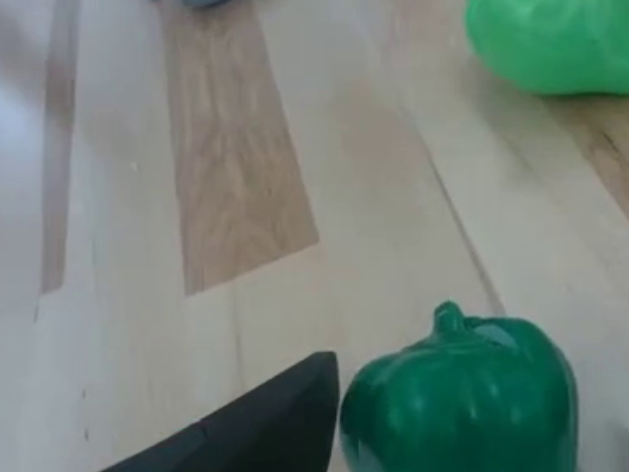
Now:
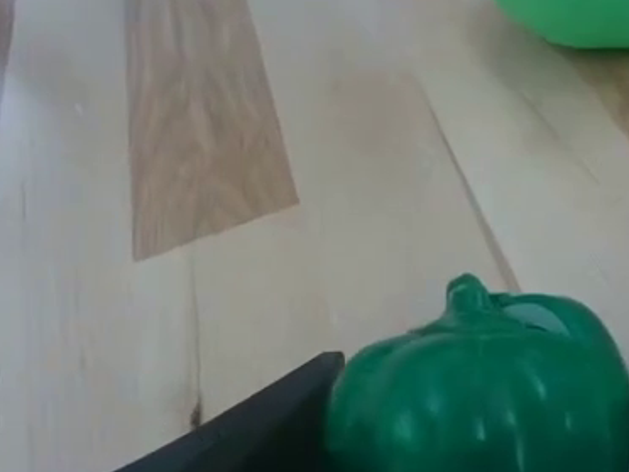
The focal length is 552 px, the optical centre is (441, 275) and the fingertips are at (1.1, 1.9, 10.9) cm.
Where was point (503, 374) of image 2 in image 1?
[468, 380]
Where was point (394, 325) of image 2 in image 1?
[396, 339]
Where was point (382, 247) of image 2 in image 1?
[388, 276]
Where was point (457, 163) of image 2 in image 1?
[450, 201]
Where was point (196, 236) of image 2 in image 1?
[236, 273]
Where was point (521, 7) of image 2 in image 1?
[498, 63]
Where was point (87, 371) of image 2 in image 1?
[154, 391]
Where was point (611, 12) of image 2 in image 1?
[575, 64]
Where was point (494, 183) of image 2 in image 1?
[481, 216]
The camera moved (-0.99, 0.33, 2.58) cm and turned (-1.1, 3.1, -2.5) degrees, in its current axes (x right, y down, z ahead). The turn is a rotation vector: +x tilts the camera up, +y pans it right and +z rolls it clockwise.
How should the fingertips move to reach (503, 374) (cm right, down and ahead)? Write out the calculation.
In image 1: (468, 380)
Lens distortion: small
Without the rotation = (468, 380) rotated by (1.1, -3.1, 2.5) degrees = (434, 369)
Parallax in x = 434 - 503 = -69 px
Pixels from centre = 434 - 441 = -7 px
Depth = (focal length * move right - pixels from centre * move ahead) / parallax = (552 * (-0.99) - (-7) * 2.58) / (-69) = (-546.48 - (-18.06)) / (-69) = -528.42 / (-69) = 7.7 cm
Right of the camera = (x - centre x) * depth / focal length = (503 - 441) * 7.7 / 552 = 0.9 cm
Down from the camera = (y - centre y) * depth / focal length = (374 - 275) * 7.7 / 552 = 1.4 cm
From the fingertips = (right, down, depth) - fingertips = (0.9, 1.4, 7.7) - (1.1, 1.9, 10.9) = (-0.2, -0.5, -3.2) cm
Between the fingers? maybe
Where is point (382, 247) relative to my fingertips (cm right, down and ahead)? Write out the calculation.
In image 1: (388, 276)
Lens distortion: small
Without the rotation = (388, 276) rotated by (1.1, -3.1, 2.5) degrees = (358, 262)
Parallax in x = 358 - 382 = -24 px
Pixels from centre = 358 - 441 = -83 px
Depth = (focal length * move right - pixels from centre * move ahead) / parallax = (552 * (-0.99) - (-83) * 2.58) / (-24) = (-546.48 - (-214.14)) / (-24) = -332.34 / (-24) = 13.8 cm
Right of the camera = (x - centre x) * depth / focal length = (382 - 441) * 13.8 / 552 = -1.5 cm
Down from the camera = (y - centre y) * depth / focal length = (247 - 275) * 13.8 / 552 = -0.7 cm
From the fingertips = (right, down, depth) - fingertips = (-1.5, -0.7, 13.8) - (1.1, 1.9, 10.9) = (-2.6, -2.6, 2.9) cm
Between the fingers? no
